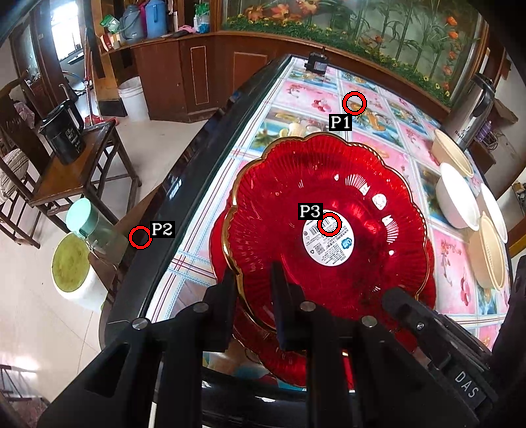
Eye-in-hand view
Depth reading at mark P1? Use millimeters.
Mark P1 is at a depth of 369 mm.
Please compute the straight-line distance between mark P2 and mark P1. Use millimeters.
A string stretched from mark P2 to mark P1 would measure 482 mm.
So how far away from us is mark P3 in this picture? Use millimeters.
From where the picture was taken, mark P3 is about 146 mm away.
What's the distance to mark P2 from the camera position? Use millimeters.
Mark P2 is at a depth of 180 mm.
